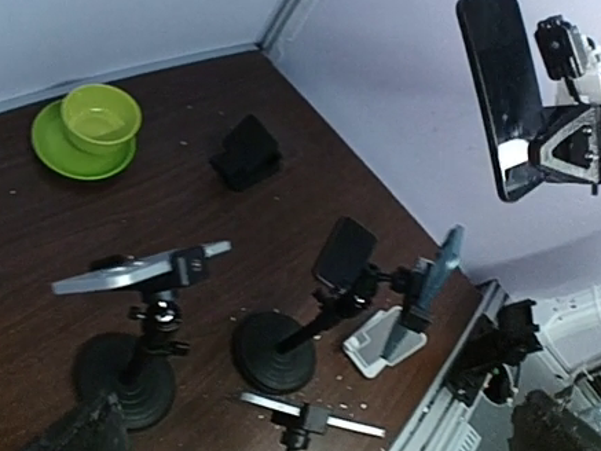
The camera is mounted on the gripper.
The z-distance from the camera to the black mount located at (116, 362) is 44 centimeters.
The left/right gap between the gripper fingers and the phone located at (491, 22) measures 12 centimeters to the right.
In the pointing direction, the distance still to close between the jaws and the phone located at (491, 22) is 24 centimeters.
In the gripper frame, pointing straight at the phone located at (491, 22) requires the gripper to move up.
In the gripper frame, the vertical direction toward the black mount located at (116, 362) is down.
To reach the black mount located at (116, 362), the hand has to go left.
